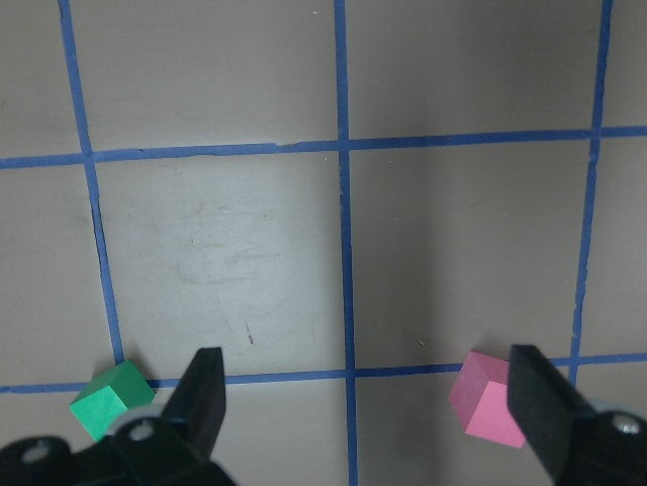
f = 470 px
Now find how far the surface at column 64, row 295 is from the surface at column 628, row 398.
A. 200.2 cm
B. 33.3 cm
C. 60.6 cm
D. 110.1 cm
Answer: C.
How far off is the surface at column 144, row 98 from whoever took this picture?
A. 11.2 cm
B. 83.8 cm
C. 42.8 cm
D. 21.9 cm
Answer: C.
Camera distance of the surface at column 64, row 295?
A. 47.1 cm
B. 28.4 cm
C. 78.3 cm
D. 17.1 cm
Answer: A.
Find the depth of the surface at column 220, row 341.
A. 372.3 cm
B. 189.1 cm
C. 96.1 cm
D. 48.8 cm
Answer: D.
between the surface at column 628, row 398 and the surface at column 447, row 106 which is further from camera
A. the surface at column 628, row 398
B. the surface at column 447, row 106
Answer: A.
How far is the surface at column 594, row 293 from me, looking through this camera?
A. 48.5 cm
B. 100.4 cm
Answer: A.
